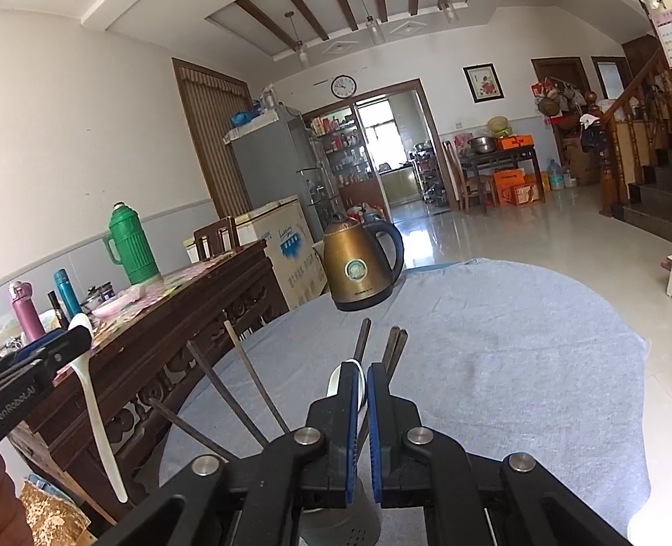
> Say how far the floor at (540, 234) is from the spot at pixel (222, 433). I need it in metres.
2.92
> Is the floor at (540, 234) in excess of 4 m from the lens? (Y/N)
N
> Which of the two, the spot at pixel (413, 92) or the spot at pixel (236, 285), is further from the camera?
spot at pixel (413, 92)
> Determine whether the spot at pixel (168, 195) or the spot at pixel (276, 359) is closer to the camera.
spot at pixel (276, 359)
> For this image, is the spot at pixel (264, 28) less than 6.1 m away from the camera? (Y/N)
Y
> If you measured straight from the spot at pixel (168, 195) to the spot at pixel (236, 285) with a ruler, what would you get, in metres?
1.57
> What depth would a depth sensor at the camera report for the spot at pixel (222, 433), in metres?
0.49
